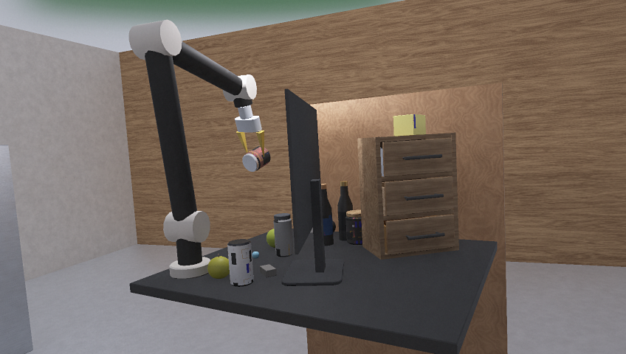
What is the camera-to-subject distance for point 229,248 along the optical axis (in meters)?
1.125

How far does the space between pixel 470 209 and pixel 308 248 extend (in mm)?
707

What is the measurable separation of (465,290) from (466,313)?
0.142 meters

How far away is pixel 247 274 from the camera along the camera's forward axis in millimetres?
1131

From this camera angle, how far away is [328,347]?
2089 mm

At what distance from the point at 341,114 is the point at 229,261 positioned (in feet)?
3.346

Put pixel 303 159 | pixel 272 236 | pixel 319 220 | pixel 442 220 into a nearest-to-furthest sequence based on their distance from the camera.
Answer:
1. pixel 303 159
2. pixel 319 220
3. pixel 442 220
4. pixel 272 236

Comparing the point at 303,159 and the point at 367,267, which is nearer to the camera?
the point at 303,159

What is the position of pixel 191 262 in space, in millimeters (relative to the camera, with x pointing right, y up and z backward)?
(-376, -266, -1247)

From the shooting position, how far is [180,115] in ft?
3.923

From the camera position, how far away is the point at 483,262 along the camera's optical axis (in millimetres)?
1218

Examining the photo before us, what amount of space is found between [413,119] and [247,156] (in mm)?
729

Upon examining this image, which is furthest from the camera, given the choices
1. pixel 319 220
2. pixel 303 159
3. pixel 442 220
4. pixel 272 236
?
pixel 272 236

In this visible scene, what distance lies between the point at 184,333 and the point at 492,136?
2218mm

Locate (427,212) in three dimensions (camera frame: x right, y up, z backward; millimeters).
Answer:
(375, -118, -1327)

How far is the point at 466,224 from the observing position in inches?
66.54

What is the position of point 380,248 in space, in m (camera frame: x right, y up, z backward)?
(0.218, -0.230, -1.301)

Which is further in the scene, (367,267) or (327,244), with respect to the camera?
(327,244)

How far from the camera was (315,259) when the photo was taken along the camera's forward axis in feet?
3.868

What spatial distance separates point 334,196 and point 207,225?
82.4cm

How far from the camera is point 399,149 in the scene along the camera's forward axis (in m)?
1.278

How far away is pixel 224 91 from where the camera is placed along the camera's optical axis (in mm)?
1611
